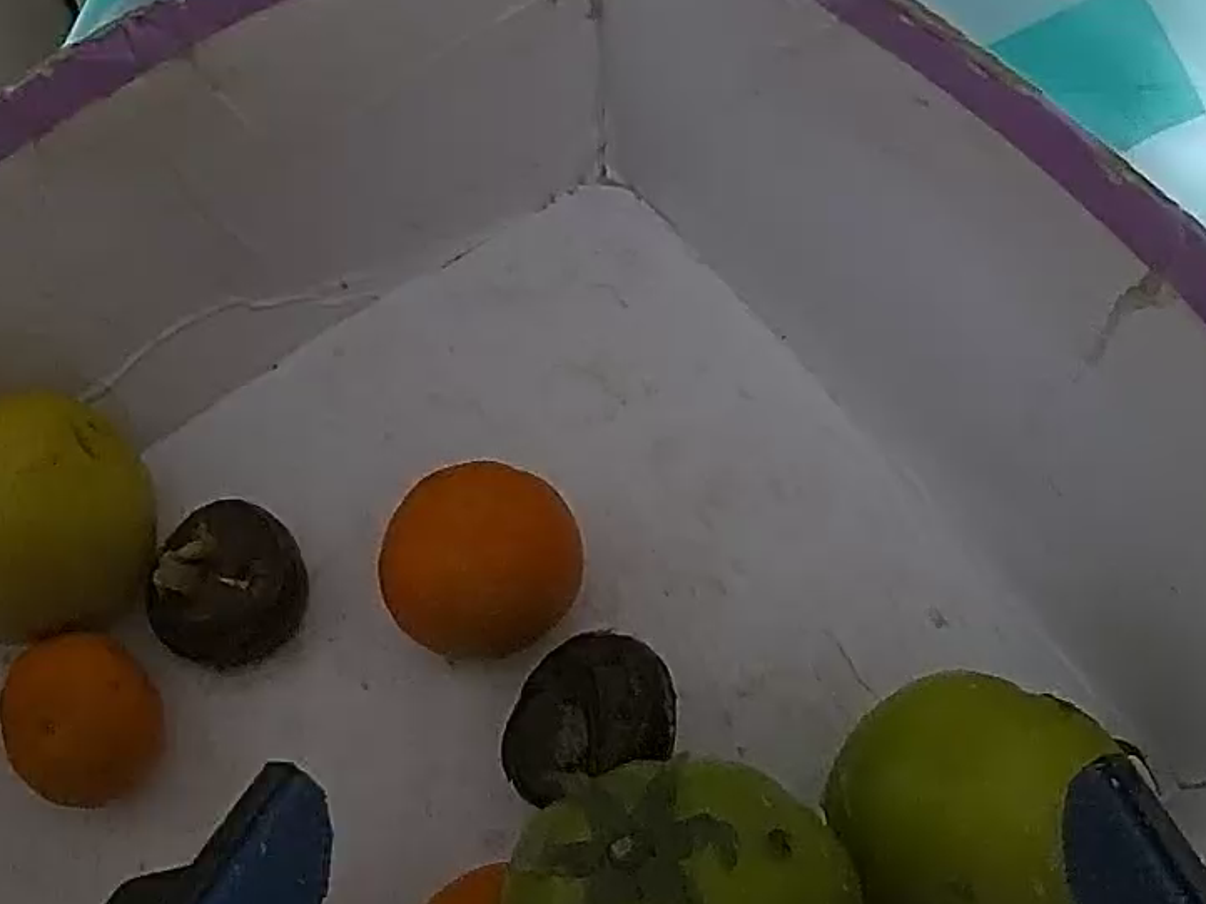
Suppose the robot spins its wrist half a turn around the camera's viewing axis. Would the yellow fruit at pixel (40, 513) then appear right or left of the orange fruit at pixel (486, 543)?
Right.
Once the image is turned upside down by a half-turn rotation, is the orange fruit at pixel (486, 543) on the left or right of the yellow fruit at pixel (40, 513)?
Left.
